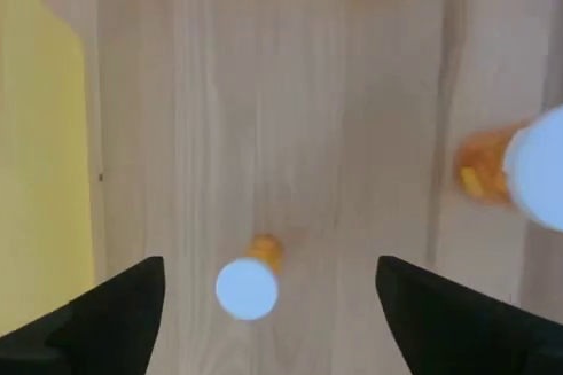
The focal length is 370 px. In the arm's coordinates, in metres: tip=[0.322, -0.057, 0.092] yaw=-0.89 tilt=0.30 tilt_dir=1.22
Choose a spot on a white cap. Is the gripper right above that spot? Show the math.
White cap: at (248, 291)
Where the gripper would land: (286, 227)
Gap right in the picture ≈ -0.013 m
Gap up in the picture ≈ -0.019 m
Picture right, in the arm's axes = (cos(yaw), sin(yaw)) = (cos(-0.89), sin(-0.89)) = (0.629, -0.777)
Picture up, in the arm's axes = (-sin(yaw), cos(yaw)) = (0.777, 0.629)
Move = gap right * picture right + gap up * picture up = -0.013 * (0.629, -0.777) + (-0.019) * (0.777, 0.629) = (-0.023, -0.002) m
New position = tip + move = (0.322, -0.057) + (-0.023, -0.002) = (0.299, -0.059) m
Distance to move = sqrt((-0.023)^2 + (-0.002)^2) = 0.023 m
Lined up (within 0.02 m)? 0.023 >= 0.02, so no
